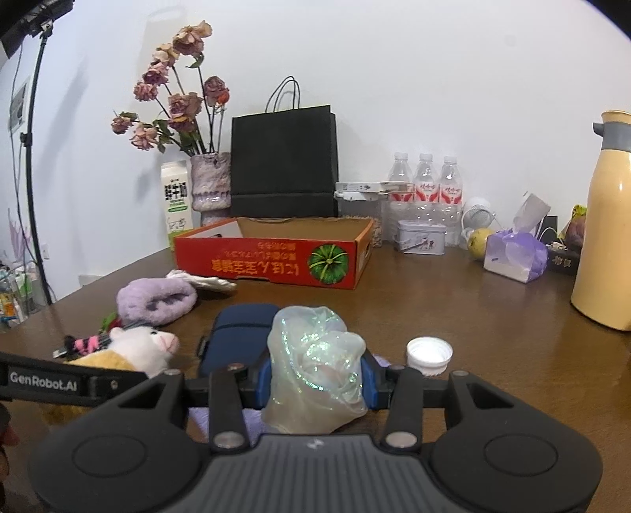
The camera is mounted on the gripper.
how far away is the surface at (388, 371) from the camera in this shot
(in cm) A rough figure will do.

Roughly 10 centimeters

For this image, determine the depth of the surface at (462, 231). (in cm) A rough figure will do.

Roughly 65 centimeters

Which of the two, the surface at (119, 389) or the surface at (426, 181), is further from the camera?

The surface at (426, 181)

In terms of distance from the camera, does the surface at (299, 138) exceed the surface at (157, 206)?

No

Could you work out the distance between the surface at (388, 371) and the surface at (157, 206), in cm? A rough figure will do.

Roughly 98 centimeters

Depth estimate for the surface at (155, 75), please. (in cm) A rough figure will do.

Roughly 45 centimeters

